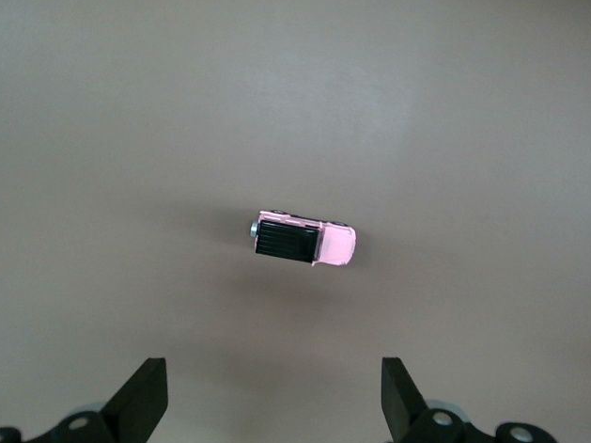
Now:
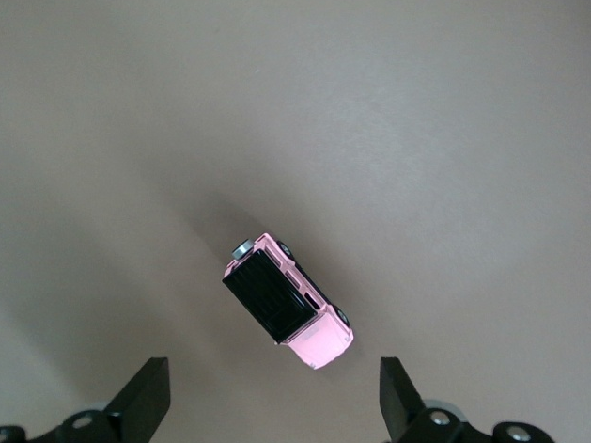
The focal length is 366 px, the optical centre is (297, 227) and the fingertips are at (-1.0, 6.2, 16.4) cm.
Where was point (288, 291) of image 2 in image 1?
[294, 230]
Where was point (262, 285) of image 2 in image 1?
[277, 237]
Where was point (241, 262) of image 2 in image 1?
[257, 235]
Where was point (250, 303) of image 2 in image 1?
[278, 252]
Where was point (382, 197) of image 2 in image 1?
[309, 140]
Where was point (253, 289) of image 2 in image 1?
[274, 244]
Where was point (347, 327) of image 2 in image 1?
[345, 227]
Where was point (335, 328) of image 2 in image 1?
[338, 232]
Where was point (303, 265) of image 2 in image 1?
[296, 213]
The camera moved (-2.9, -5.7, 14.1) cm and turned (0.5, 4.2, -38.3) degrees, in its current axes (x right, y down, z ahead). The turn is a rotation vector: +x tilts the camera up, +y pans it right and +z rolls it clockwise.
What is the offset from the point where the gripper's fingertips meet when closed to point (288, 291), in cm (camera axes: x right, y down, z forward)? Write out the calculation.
In image 1: (294, 230)
Lens distortion: small
Without the rotation = (294, 230) rotated by (-0.5, -4.2, 38.3) degrees = (267, 222)
Parallax in y = 222 - 291 = -69 px
Pixels from centre = 222 - 227 = -5 px
Depth = (focal length * move down - pixels from centre * move ahead) / parallax = (366 * (-5.7) - (-5) * 14.1) / (-69) = (-2086.2 - (-70.5)) / (-69) = -2015.7 / (-69) = 29.2 cm
Right of the camera = (x - centre x) * depth / focal length = (288 - 297) * 29.2 / 366 = -0.7 cm
Down from the camera = (y - centre y) * depth / focal length = (291 - 227) * 29.2 / 366 = 5.1 cm
Offset = (right, down, depth) - fingertips = (-0.7, 5.1, 29.2) - (-1.0, 6.2, 16.4) = (0.3, -1.1, 12.8) cm
Is that point where the fingertips would close? no
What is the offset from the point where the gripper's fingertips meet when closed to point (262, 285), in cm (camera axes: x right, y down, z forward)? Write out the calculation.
In image 1: (277, 237)
Lens distortion: small
Without the rotation = (277, 237) rotated by (-0.5, -4.2, 38.3) degrees = (249, 217)
Parallax in y = 217 - 285 = -68 px
Pixels from centre = 217 - 227 = -10 px
Depth = (focal length * move down - pixels from centre * move ahead) / parallax = (366 * (-5.7) - (-10) * 14.1) / (-68) = (-2086.2 - (-141)) / (-68) = -1945.2 / (-68) = 28.6 cm
Right of the camera = (x - centre x) * depth / focal length = (262 - 297) * 28.6 / 366 = -2.7 cm
Down from the camera = (y - centre y) * depth / focal length = (285 - 227) * 28.6 / 366 = 4.5 cm
Offset = (right, down, depth) - fingertips = (-2.7, 4.5, 28.6) - (-1.0, 6.2, 16.4) = (-1.7, -1.7, 12.2) cm
Is that point where the fingertips would close? no
